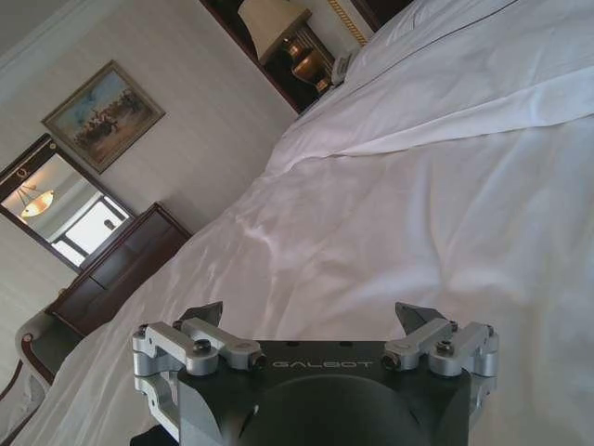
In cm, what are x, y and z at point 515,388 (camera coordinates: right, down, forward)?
(11.6, 8.4, 18.8)

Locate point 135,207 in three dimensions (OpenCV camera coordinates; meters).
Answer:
(-1.421, -0.172, 3.272)

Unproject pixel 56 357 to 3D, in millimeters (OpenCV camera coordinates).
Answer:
(-1747, 964, 2668)

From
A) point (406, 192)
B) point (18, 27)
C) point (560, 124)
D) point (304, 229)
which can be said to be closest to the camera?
point (560, 124)

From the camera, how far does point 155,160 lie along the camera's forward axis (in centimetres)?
328.9

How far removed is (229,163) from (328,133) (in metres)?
2.811

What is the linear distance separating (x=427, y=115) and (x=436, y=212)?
17.8 cm

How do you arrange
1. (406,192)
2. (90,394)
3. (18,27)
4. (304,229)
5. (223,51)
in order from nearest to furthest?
(406,192) → (304,229) → (90,394) → (18,27) → (223,51)

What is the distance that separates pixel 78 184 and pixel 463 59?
334.4cm

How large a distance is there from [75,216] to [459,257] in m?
3.465

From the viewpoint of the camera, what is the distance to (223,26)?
3273 mm

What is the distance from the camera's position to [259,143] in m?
3.546

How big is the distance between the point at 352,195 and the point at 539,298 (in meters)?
0.323

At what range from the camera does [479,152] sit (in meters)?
0.351

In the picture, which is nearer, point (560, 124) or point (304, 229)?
point (560, 124)

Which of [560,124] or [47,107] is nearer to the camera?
[560,124]

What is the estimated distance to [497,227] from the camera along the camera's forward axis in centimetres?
26.8

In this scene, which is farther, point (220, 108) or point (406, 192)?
point (220, 108)

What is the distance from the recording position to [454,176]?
1.150 ft

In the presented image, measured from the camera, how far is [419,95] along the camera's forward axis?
1.636 ft

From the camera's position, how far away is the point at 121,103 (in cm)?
315.6

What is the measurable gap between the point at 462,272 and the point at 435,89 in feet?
0.972

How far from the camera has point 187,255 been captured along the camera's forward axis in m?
1.277
